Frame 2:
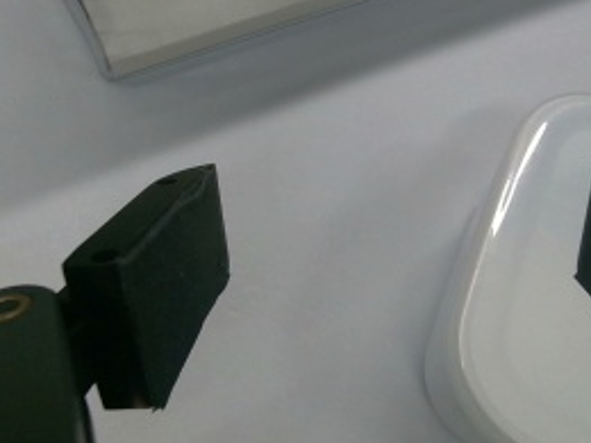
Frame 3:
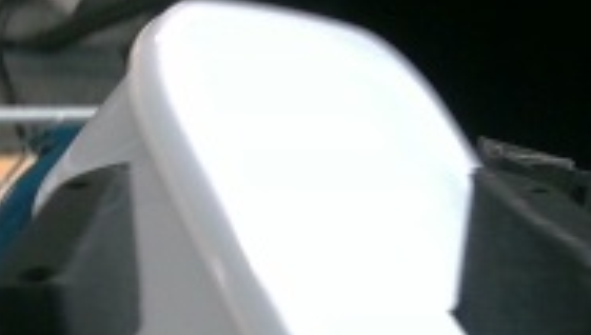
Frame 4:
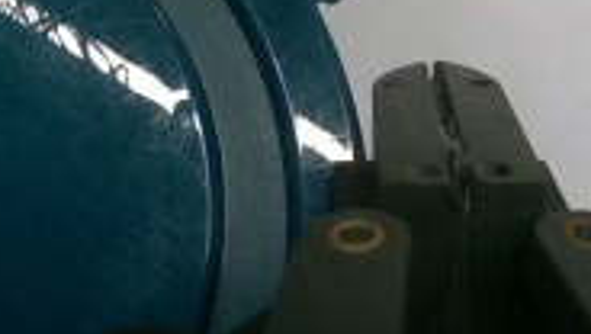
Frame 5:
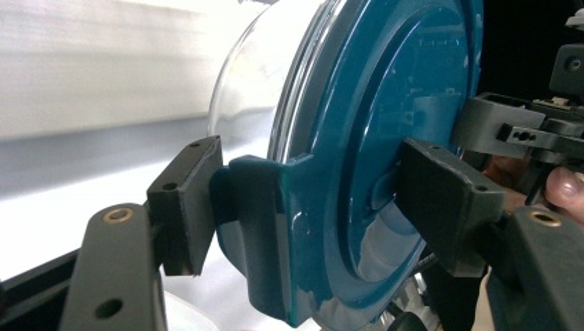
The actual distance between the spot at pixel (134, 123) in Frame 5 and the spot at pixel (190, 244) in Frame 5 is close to twenty-five centimetres.
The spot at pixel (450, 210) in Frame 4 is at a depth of eight centimetres.
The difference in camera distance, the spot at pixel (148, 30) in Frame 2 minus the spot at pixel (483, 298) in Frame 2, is four centimetres.
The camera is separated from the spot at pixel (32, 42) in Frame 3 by one hundred eighty-one centimetres.
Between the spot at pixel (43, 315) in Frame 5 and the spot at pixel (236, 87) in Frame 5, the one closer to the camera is the spot at pixel (43, 315) in Frame 5.
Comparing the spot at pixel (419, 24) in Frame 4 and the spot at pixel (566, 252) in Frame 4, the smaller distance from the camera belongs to the spot at pixel (566, 252) in Frame 4.
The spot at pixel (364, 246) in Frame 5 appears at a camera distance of twelve centimetres.
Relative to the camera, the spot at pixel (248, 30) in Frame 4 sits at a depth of thirteen centimetres.
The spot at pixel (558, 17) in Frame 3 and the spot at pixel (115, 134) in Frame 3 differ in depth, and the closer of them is the spot at pixel (115, 134) in Frame 3.
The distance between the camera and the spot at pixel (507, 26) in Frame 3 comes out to one hundred thirty-nine centimetres.
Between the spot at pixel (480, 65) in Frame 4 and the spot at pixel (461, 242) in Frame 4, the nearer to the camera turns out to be the spot at pixel (461, 242) in Frame 4.
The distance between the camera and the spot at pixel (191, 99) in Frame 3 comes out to fifteen centimetres.
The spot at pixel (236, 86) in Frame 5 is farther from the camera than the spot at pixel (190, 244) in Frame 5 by six centimetres.
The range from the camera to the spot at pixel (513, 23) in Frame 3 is one hundred thirty-eight centimetres.
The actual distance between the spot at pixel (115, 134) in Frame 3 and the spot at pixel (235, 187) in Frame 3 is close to three centimetres.
